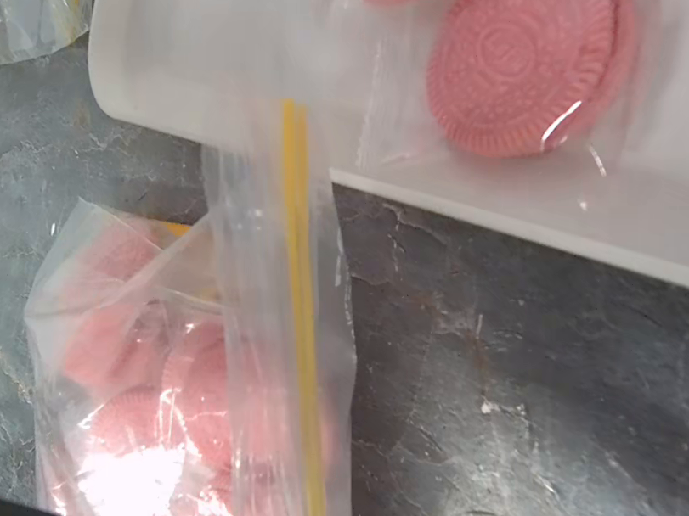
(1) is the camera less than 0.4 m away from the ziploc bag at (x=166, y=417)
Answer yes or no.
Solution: yes
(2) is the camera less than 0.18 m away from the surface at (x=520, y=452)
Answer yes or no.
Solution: yes
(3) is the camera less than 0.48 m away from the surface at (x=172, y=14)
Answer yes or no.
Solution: yes
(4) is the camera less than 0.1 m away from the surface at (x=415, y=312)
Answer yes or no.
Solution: no
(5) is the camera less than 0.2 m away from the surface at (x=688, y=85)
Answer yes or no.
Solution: yes
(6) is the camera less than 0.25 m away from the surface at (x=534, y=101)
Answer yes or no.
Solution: yes
